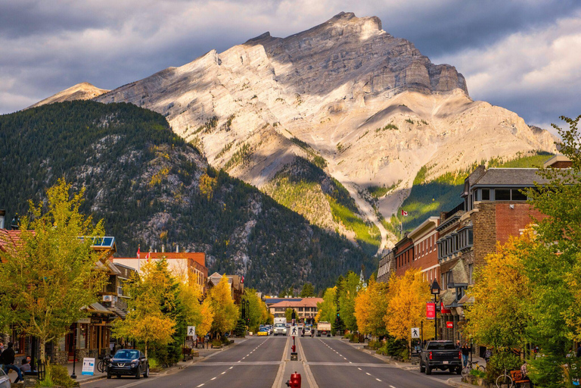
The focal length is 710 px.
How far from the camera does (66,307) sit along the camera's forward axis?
3444cm

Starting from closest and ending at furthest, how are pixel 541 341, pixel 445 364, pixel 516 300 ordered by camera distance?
1. pixel 541 341
2. pixel 516 300
3. pixel 445 364

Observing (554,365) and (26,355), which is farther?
(26,355)

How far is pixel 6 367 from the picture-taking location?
3192 centimetres

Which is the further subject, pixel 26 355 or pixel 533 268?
pixel 26 355

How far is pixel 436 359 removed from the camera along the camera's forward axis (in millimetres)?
47688

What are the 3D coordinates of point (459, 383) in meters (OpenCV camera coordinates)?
(8.96, 10.04, 37.69)

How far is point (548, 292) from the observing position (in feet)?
82.3

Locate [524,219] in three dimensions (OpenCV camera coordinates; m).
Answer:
(21.13, 2.29, 64.19)

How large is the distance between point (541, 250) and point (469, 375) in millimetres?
13763

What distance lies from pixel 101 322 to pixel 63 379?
36.7 m

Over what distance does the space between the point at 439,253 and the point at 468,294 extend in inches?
1607

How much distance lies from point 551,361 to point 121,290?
6050 centimetres

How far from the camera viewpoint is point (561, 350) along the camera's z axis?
2650 centimetres

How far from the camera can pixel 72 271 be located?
34875 millimetres

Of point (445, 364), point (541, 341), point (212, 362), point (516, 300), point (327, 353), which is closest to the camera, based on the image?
point (541, 341)

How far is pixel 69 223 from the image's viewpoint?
118ft

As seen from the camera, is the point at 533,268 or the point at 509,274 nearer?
the point at 533,268

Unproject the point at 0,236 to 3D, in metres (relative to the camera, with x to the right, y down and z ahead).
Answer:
(-17.22, 2.54, 42.22)

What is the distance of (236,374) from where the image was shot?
150ft

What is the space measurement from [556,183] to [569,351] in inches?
252

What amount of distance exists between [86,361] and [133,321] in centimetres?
1113

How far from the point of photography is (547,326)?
1009 inches
